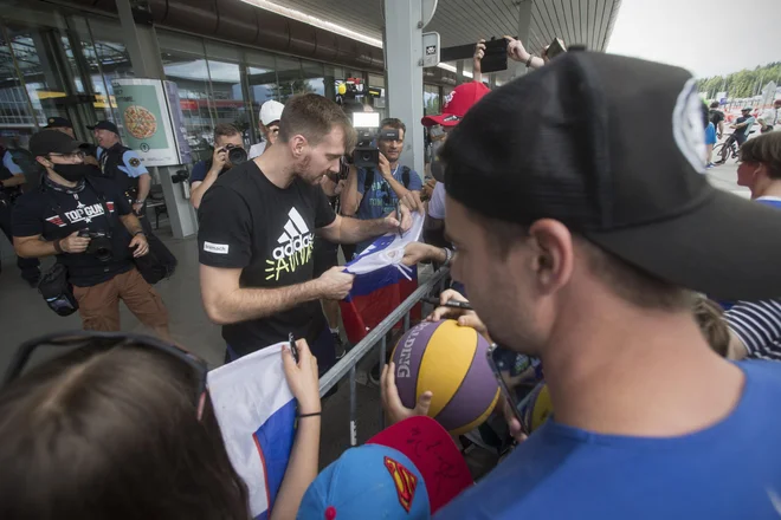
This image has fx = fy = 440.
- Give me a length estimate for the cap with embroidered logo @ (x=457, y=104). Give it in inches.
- ~10.9in
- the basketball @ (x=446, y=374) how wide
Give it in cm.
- ~23.4cm
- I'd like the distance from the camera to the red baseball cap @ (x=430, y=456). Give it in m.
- ~0.666m
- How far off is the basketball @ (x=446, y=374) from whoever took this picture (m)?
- ~0.883m
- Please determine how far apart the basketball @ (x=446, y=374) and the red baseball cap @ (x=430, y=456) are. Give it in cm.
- ~23.4cm
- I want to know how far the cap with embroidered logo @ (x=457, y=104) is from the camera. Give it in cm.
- ~170.5cm
